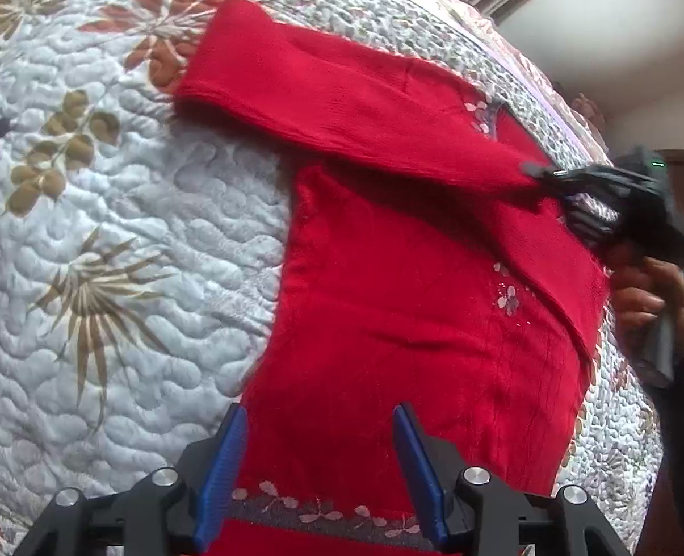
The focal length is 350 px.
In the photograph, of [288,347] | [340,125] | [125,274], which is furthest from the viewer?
[340,125]

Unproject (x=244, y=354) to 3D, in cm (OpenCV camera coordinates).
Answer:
(-5.9, 4.6, 20.3)

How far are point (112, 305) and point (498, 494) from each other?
0.205 meters

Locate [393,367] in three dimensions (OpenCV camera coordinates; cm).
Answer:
(3.8, 6.4, 24.2)

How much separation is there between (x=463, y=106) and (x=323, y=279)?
0.261m

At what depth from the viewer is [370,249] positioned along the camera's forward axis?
25.4 cm

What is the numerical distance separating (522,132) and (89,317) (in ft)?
1.533

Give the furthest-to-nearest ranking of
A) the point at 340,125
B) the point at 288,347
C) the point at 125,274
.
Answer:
the point at 340,125 → the point at 288,347 → the point at 125,274

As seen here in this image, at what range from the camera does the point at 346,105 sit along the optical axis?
269 mm

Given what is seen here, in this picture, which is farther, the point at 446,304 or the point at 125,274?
the point at 446,304

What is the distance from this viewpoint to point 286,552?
193 millimetres

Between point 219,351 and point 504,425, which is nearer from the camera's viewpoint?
point 219,351

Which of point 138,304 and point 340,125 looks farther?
point 340,125

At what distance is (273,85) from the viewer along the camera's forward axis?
0.231 metres

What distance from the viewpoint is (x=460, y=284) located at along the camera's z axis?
288 mm

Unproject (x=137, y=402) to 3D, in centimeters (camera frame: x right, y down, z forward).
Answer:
(-12.1, 7.2, 17.1)

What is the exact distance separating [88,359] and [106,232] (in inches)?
3.03

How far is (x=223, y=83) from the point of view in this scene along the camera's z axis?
21.0 centimetres

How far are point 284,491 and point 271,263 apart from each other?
0.507 feet

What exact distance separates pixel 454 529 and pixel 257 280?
184 millimetres

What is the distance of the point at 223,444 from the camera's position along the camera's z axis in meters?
0.089

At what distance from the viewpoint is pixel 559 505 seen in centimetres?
5.8

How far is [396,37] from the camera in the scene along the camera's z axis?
12.45 inches
